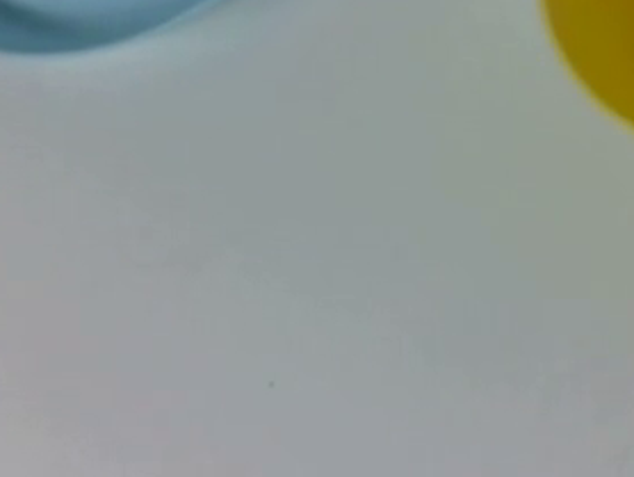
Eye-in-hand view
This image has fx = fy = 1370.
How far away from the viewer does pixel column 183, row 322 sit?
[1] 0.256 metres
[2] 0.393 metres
[2] 0.393 metres
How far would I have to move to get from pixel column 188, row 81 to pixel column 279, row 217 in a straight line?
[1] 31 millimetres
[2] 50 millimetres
[2] 50 millimetres
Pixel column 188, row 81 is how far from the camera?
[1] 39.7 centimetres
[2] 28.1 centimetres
[1] 39.7 centimetres
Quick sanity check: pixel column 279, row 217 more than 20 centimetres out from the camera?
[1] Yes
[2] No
[1] Yes
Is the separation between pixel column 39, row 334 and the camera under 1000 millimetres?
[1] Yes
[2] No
[1] Yes
